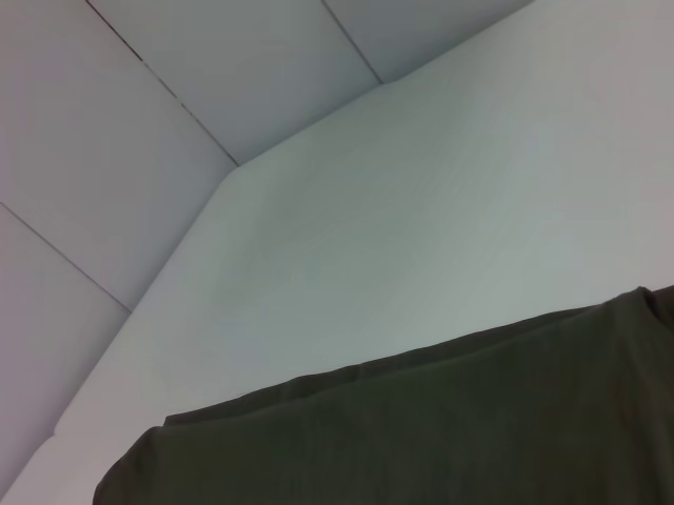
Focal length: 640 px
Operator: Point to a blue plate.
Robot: no blue plate in view
